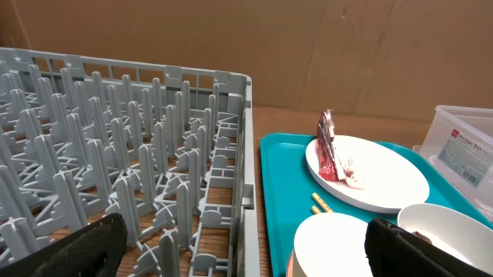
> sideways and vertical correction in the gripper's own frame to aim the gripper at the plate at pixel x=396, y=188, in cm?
22.9 right; 16.4 down
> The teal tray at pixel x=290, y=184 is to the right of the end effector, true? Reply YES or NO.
YES.
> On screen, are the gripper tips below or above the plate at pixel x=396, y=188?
Below.
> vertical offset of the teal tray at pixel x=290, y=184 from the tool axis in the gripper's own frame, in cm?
15.2 down
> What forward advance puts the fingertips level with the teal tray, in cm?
23.4
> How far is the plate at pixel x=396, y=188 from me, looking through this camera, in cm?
38.1
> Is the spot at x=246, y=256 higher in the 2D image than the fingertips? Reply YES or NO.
NO.
